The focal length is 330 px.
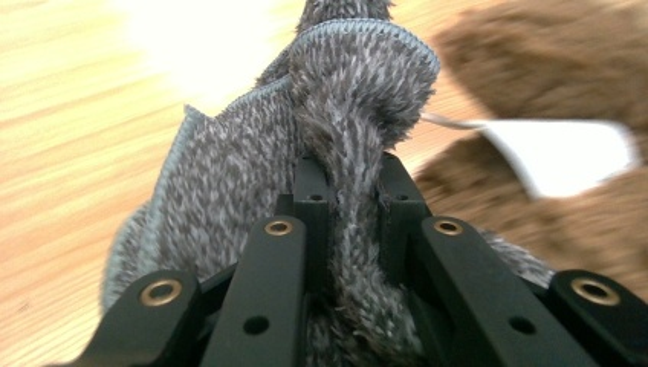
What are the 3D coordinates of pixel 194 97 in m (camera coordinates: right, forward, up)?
(-0.094, 0.240, 0.063)

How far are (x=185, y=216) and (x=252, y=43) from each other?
0.684 ft

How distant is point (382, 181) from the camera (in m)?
0.092

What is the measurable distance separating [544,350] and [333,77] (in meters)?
0.082

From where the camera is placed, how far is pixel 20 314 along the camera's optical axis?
16.0cm

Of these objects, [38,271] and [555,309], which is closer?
[555,309]

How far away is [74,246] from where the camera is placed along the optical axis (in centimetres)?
17.8

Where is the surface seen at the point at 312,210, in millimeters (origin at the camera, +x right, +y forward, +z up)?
(-3, 83, -7)

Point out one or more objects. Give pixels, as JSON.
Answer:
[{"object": "tag", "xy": [564, 153]}]

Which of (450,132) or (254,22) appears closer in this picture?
(450,132)

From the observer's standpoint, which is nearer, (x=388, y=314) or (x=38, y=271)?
(x=388, y=314)

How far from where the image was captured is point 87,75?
24.1 centimetres

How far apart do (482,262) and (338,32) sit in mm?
77

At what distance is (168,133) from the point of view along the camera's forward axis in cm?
22.1

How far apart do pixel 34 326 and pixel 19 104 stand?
0.505ft

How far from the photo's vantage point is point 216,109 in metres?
0.236

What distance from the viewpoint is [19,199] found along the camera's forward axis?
18.9cm

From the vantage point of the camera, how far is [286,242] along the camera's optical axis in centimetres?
7.2
